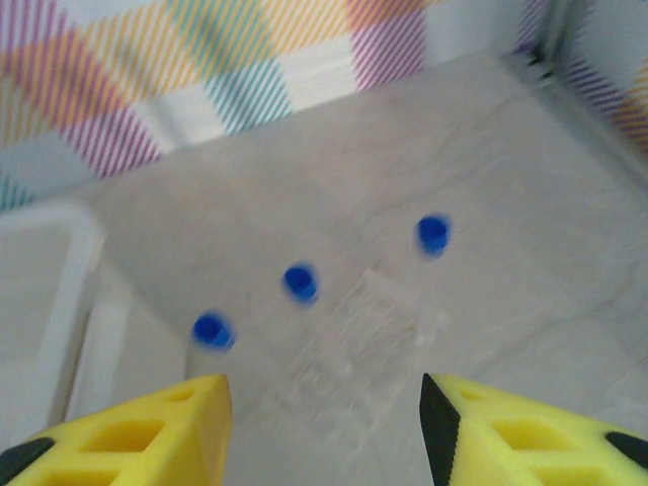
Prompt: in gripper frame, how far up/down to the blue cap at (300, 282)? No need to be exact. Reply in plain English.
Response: Move the gripper 3 cm down.

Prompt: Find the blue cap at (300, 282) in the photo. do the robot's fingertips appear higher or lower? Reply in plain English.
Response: The robot's fingertips are lower in the photo.

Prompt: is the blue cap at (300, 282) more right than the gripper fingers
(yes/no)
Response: no

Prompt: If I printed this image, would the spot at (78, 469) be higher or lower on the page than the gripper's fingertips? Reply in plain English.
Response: The spot at (78, 469) is lower in the image.

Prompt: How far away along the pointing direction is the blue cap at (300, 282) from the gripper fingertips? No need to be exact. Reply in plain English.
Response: About 10 cm, forward only.

